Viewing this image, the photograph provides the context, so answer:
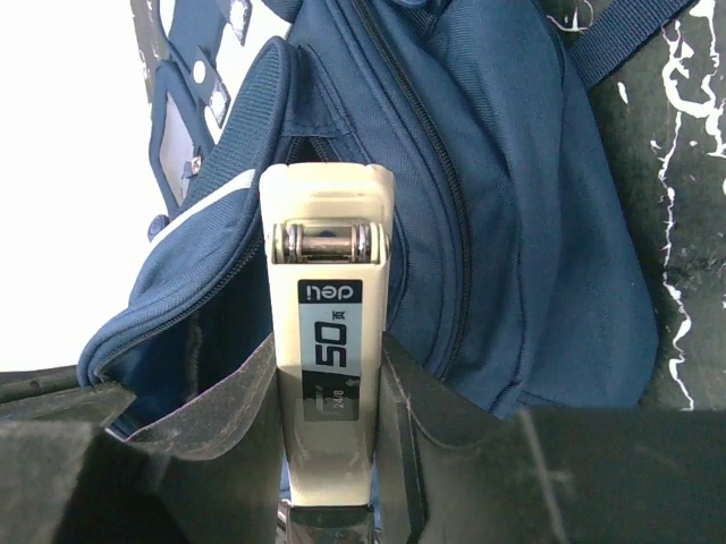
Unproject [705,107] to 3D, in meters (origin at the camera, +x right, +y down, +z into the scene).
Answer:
(0.139, -0.067, 0.207)

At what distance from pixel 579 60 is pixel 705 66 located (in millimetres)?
53

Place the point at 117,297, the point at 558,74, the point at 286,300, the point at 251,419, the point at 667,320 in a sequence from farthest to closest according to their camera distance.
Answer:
the point at 117,297 > the point at 667,320 > the point at 558,74 > the point at 286,300 > the point at 251,419

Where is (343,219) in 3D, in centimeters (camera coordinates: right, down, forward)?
(-0.4, -1.1, 10.0)

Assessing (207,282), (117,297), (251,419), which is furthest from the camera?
(117,297)

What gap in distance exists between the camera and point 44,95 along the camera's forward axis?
63.9cm

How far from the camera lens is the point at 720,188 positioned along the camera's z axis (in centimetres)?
20.8

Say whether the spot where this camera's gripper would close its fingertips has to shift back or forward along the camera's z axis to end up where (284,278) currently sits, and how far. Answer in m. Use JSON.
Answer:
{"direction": "back", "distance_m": 0.049}

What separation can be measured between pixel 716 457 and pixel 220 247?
0.527ft

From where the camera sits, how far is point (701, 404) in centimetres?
23.0

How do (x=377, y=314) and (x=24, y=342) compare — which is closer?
(x=377, y=314)

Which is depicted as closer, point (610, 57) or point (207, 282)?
point (207, 282)

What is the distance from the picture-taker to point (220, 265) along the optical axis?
0.563 ft

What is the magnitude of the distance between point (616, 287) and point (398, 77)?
0.135 m

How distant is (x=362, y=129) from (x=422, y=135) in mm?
24

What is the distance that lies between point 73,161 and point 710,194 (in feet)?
2.381

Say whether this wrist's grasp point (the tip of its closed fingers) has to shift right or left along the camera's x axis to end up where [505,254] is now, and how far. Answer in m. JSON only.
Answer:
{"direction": "right", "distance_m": 0.072}

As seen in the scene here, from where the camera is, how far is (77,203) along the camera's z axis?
675mm

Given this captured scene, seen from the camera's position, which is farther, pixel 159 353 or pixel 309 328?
pixel 159 353

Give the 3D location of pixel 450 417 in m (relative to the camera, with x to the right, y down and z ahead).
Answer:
(0.014, 0.024, 0.080)

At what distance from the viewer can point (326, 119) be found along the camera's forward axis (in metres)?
0.194

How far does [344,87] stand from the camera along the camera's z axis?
0.634ft

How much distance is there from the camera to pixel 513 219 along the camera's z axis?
7.66 inches

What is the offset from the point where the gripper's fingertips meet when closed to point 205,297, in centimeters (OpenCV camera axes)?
(-4.1, -1.0, 2.6)

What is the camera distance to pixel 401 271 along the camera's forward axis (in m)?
0.187

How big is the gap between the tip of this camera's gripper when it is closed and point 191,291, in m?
0.054

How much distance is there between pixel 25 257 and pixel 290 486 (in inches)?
26.69
